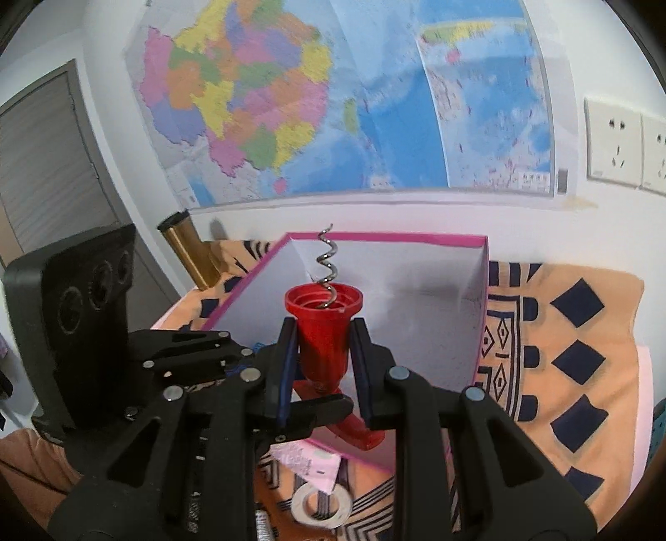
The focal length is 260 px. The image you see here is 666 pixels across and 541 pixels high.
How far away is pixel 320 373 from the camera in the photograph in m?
0.12

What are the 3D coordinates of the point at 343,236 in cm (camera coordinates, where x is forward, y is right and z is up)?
(34.6, 2.8, 3.4)

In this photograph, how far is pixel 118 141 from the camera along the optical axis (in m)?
0.81

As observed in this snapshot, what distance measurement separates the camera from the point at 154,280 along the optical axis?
132.5 centimetres

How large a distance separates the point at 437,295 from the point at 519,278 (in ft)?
0.39

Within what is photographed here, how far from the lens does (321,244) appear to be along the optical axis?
37.8 cm

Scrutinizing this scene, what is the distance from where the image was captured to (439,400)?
67mm

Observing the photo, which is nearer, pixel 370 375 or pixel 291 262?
pixel 370 375

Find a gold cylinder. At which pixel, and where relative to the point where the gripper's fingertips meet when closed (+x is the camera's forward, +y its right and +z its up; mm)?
(187,250), offset (400, -310, 62)

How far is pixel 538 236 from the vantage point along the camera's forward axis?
0.742 ft

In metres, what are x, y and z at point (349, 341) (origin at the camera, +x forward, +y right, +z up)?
(0.116, 0.012, -0.038)

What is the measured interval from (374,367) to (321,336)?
0.03m

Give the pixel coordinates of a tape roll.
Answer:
(321, 504)

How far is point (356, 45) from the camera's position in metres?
0.21

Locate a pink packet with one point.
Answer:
[308,462]

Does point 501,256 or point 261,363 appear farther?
point 501,256

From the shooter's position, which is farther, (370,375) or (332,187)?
(332,187)

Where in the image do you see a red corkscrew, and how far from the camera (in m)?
(323, 329), 0.108 m

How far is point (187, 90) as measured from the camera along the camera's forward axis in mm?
392

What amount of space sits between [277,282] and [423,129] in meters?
0.30

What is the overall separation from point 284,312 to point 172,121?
0.54 m

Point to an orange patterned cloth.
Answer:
[583, 333]
